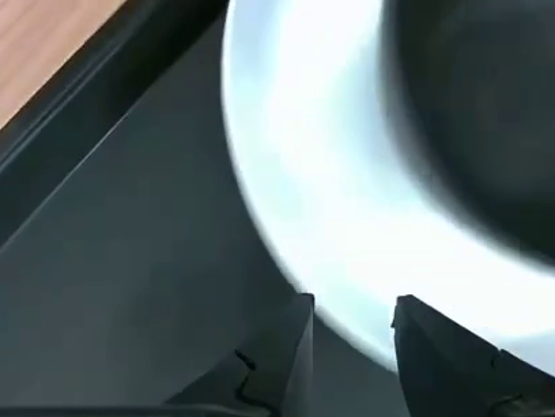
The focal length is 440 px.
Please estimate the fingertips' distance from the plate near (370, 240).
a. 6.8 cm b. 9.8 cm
b. 9.8 cm
